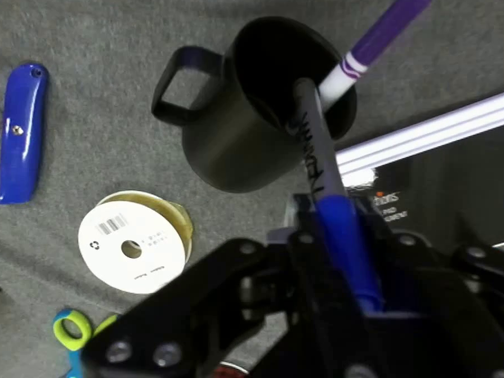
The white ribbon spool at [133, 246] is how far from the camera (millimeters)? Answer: Its depth is about 392 millimeters.
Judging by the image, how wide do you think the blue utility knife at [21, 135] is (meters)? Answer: The blue utility knife at [21, 135]: about 0.033 meters.
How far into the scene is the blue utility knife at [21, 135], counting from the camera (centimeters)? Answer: 34.6 centimeters, roughly.
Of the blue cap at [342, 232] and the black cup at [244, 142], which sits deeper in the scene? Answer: The black cup is further.
